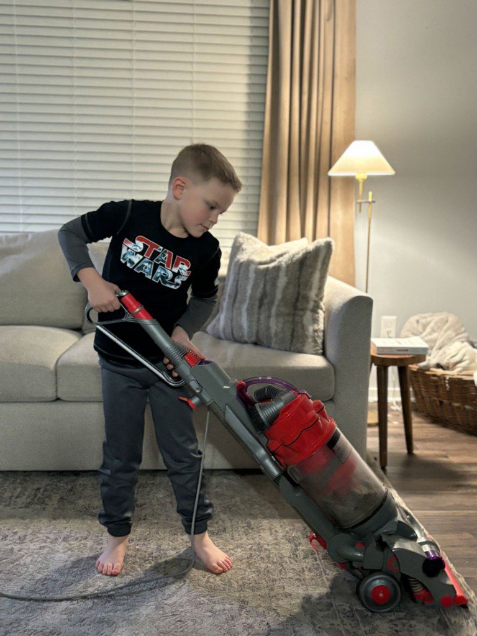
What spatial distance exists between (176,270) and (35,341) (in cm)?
102

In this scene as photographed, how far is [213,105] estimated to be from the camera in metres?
3.38

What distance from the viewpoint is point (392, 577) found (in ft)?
5.21

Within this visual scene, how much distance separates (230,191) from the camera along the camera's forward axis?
161 centimetres

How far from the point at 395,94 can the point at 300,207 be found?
2.52 ft

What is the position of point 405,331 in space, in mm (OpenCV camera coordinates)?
(861, 69, 3363)

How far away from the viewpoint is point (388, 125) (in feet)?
11.1

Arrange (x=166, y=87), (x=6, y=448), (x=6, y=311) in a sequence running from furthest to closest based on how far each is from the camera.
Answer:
(x=166, y=87), (x=6, y=311), (x=6, y=448)

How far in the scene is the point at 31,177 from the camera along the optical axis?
3402 millimetres

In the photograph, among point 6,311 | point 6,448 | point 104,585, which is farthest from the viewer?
point 6,311

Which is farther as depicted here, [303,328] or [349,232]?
[349,232]

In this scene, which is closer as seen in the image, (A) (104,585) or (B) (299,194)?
(A) (104,585)

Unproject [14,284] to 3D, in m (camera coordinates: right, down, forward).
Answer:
(-0.98, -0.15, 2.86)

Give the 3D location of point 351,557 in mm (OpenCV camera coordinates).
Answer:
(272, 577, 1571)

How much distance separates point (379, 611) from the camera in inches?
62.7

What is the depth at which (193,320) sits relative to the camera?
1793 mm

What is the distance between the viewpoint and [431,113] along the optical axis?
338 centimetres

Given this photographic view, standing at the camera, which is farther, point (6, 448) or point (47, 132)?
point (47, 132)

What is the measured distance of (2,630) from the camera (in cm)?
150

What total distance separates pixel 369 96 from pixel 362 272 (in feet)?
3.00

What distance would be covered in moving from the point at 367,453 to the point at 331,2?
2.17m

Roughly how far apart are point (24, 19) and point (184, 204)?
7.44ft

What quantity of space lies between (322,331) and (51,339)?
106 centimetres
